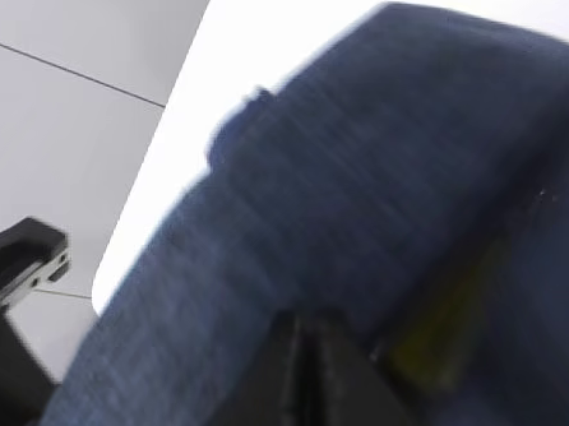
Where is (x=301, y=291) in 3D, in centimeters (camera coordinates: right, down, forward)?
(0.3, 1.5, 12.0)

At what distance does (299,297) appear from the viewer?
0.120 metres

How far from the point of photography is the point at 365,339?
0.120 meters

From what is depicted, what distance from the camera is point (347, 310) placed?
4.71 inches

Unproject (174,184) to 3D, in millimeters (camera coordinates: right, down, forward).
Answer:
(-126, -33, 722)

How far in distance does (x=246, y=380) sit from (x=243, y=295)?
0.106 ft

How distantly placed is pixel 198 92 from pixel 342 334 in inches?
25.95

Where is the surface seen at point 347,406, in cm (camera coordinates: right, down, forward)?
(0.9, 2.6, 8.4)

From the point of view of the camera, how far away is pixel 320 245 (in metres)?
0.122

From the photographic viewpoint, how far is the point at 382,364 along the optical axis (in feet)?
0.395

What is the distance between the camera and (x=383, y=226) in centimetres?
12.1

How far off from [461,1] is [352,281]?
34.7cm

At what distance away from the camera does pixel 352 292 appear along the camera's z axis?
4.73 inches

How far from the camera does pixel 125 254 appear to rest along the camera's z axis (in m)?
0.786

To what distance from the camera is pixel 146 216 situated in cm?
76.4
